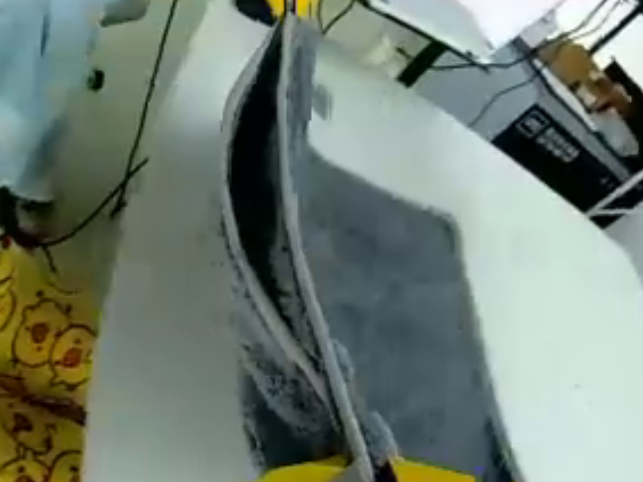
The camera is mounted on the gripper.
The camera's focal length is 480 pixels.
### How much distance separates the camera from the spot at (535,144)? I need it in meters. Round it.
2.26

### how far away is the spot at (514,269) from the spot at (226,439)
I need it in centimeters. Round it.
48

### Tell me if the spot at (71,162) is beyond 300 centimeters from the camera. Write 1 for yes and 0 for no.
0

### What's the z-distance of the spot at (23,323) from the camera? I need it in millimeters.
435

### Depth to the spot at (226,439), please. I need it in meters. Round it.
0.26

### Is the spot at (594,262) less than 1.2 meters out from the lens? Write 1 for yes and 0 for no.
1

